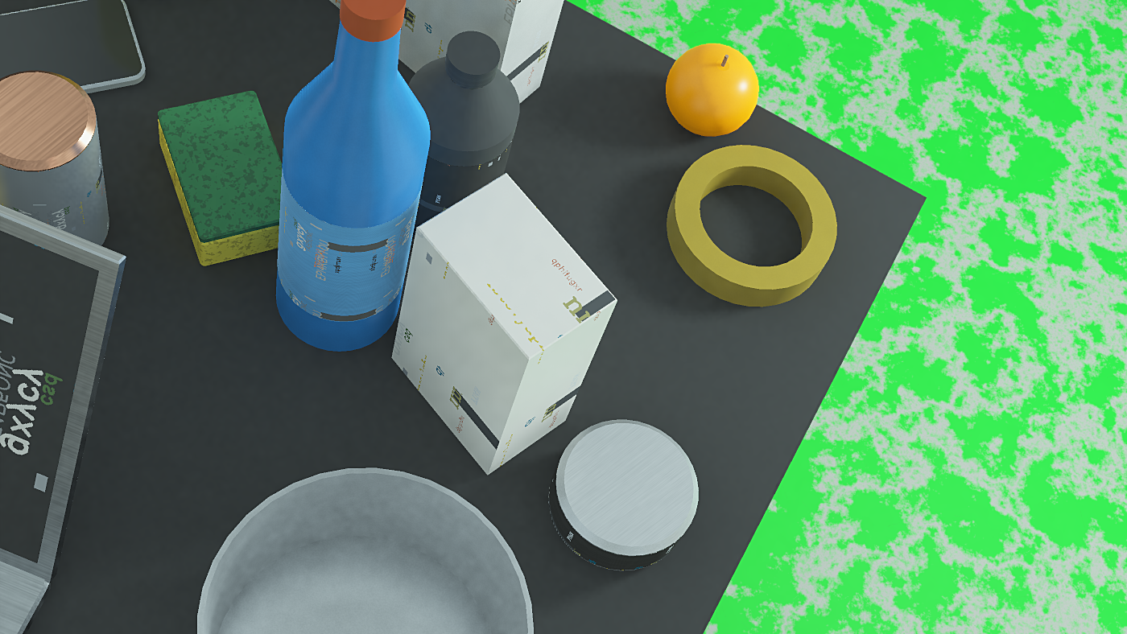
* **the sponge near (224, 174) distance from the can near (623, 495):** 31.1 centimetres
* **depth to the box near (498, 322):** 86.9 centimetres
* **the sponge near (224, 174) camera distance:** 102.4 centimetres
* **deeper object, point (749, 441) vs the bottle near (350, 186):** point (749, 441)
